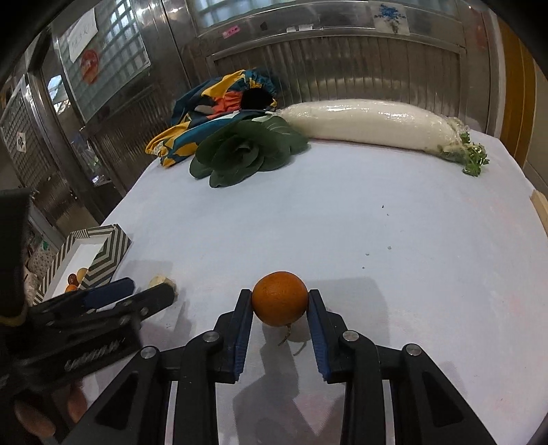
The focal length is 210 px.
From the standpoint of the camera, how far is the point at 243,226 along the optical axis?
0.209 meters

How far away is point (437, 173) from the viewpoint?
0.197 meters

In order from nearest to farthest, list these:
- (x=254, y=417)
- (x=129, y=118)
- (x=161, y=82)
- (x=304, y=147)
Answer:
(x=254, y=417) < (x=304, y=147) < (x=161, y=82) < (x=129, y=118)

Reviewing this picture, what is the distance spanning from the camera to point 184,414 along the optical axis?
0.040 meters

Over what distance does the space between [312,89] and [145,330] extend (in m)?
0.548

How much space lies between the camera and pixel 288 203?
0.708ft

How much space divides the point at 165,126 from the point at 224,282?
687 mm

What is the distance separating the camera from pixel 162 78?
422 millimetres

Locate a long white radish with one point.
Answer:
(363, 123)

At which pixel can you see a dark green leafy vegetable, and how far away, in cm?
(246, 150), 27.9 cm

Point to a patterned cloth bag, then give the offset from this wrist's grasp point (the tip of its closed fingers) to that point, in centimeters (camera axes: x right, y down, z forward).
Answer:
(219,106), offset (-13.0, -34.8, 26.6)

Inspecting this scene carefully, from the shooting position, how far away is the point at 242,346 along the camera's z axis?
8.1 centimetres

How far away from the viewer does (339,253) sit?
16.3cm

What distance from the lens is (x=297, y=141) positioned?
0.273m

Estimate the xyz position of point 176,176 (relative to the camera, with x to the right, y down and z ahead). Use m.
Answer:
(-0.183, -0.124, 0.346)

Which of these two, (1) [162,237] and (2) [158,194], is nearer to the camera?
(1) [162,237]

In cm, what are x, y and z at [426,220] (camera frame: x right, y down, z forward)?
(14.1, -2.1, 16.0)

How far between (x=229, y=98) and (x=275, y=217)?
34.3cm

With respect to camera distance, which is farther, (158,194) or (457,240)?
(158,194)

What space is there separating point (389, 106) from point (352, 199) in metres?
0.169
